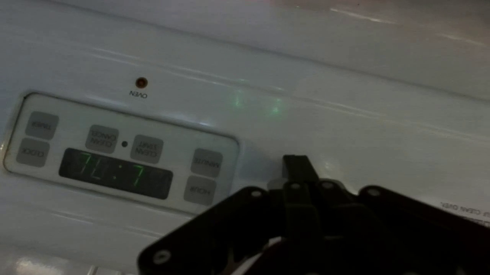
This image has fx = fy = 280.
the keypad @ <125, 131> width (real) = 2.1 in
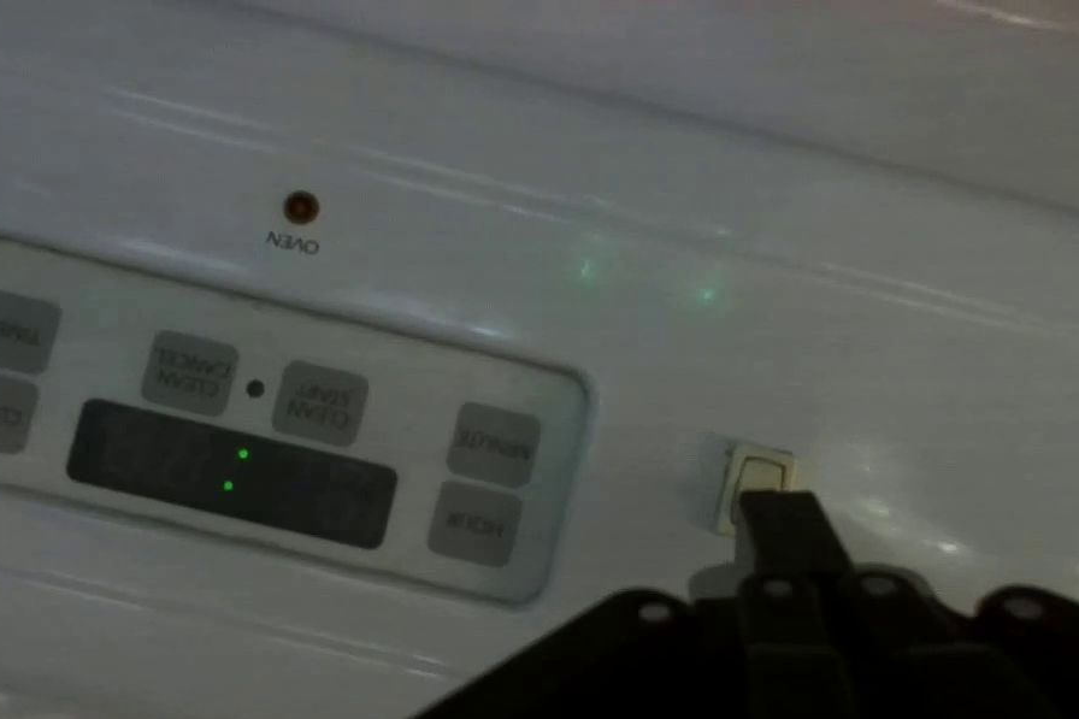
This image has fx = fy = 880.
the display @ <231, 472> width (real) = 0.7 in
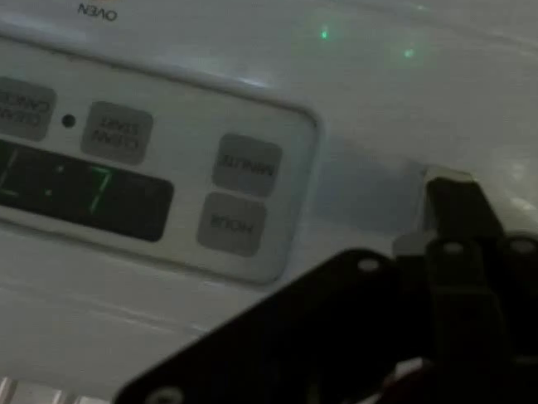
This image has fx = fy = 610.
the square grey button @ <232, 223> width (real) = 0.7 in
